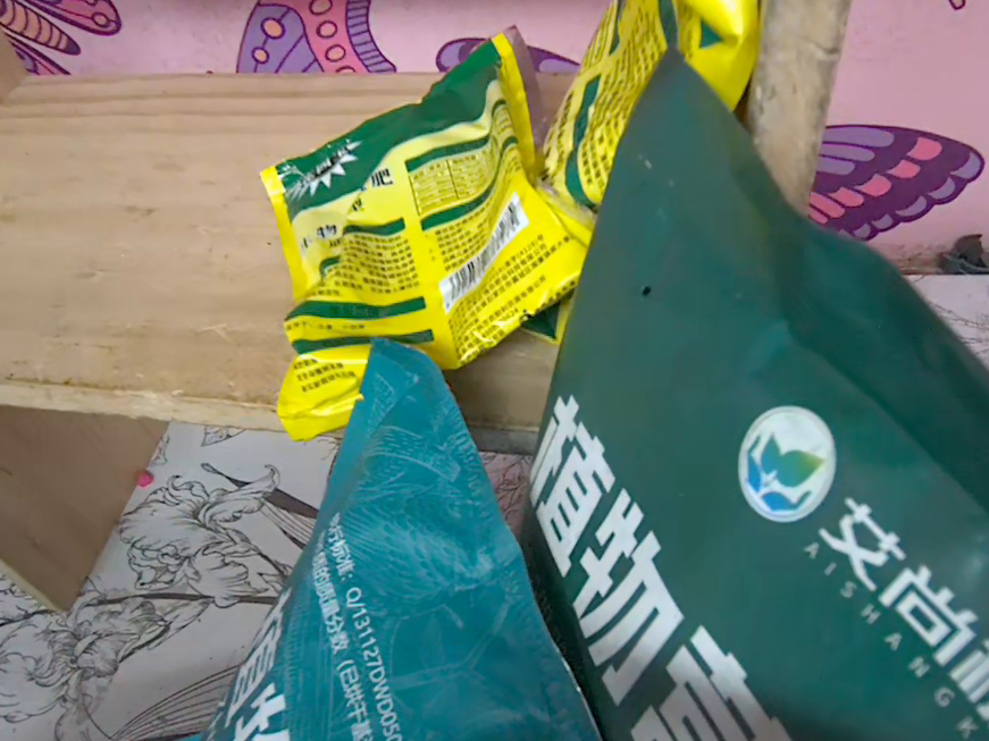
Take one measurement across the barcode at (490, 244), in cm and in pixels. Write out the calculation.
Actual size ≈ 3.7 cm
Edge pixels: (444, 305), (521, 205)
Apparent size = √((521 − 444)² + (305 − 205)²) = 126 px
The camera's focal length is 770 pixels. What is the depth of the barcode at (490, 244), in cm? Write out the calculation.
Distance = focal length × actual size / apparent size = 770 × 3.7 / 126 = 22.6 cm
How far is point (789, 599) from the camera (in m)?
0.13
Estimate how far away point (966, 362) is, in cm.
10.3
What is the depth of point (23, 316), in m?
0.30
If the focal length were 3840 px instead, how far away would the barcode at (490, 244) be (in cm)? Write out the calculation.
Distance = focal length × actual size / apparent size = 3840 × 3.7 / 126 = 112.8 cm
